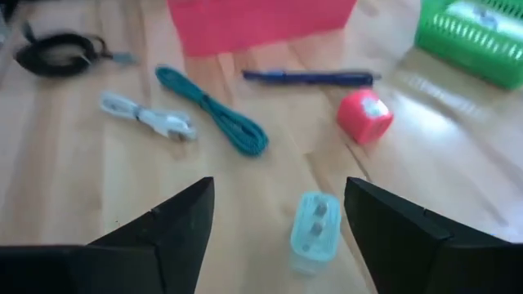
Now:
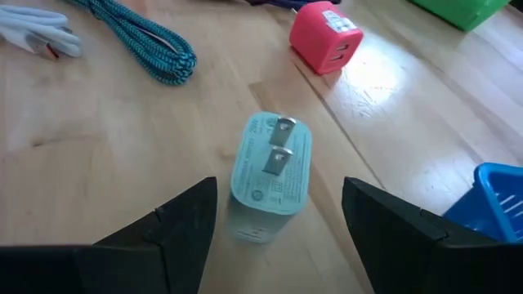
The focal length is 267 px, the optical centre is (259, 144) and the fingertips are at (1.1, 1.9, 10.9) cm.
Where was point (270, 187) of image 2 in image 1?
[313, 243]
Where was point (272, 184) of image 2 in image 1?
[315, 241]
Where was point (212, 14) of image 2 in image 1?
[280, 96]
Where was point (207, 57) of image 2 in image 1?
[275, 134]
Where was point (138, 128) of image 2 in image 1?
[231, 190]
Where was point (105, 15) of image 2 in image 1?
[210, 111]
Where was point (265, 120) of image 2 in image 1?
[312, 199]
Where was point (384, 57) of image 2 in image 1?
[418, 123]
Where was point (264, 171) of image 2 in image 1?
[310, 233]
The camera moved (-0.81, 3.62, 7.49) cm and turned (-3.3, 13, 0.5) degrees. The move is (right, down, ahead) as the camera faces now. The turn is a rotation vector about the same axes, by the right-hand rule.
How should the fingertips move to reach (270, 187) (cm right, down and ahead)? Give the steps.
Same point in image 1: (313, 243)
Lens distortion: small
Without the rotation = (313, 243) rotated by (3.3, -13, -0.5) degrees = (252, 224)
Parallax in y = 224 - 187 = 37 px
Pixels from centre = 224 - 144 = 80 px
Depth = (focal length × move down - pixels from centre × move ahead) / parallax = (267 × 3.62 - 80 × 7.49) / 37 = (966.54 - 599.2) / 37 = 367.34 / 37 = 9.9 cm
Right of the camera = (x - centre x) × depth / focal length = (270 - 259) × 9.9 / 267 = 0.4 cm
Down from the camera = (y - centre y) × depth / focal length = (187 - 144) × 9.9 / 267 = 1.6 cm
Offset = (right, down, depth) - fingertips = (0.4, 1.6, 9.9) - (1.1, 1.9, 10.9) = (-0.7, -0.3, -1.0) cm
Between the fingers? yes
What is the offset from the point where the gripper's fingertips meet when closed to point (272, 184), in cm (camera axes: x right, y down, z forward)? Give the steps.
Same point in image 1: (315, 241)
Lens distortion: small
Without the rotation = (315, 241) rotated by (3.3, -13, -0.5) degrees = (254, 222)
Parallax in y = 222 - 184 = 38 px
Pixels from centre = 222 - 144 = 78 px
Depth = (focal length × move down - pixels from centre × move ahead) / parallax = (267 × 3.62 - 78 × 7.49) / 38 = (966.54 - 584.22) / 38 = 382.32 / 38 = 10.1 cm
Right of the camera = (x - centre x) × depth / focal length = (272 - 259) × 10.1 / 267 = 0.5 cm
Down from the camera = (y - centre y) × depth / focal length = (184 - 144) × 10.1 / 267 = 1.5 cm
Offset = (right, down, depth) - fingertips = (0.5, 1.5, 10.1) - (1.1, 1.9, 10.9) = (-0.6, -0.4, -0.8) cm
Between the fingers? yes
